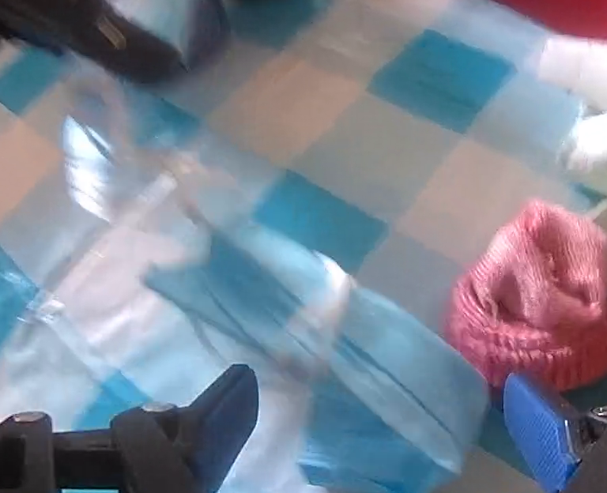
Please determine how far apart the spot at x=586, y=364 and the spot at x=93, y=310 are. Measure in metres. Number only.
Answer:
0.193
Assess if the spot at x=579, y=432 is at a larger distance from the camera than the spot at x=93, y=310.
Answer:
no
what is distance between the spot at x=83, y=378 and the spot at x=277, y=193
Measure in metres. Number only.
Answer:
0.113
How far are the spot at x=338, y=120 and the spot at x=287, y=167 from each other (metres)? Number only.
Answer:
0.034
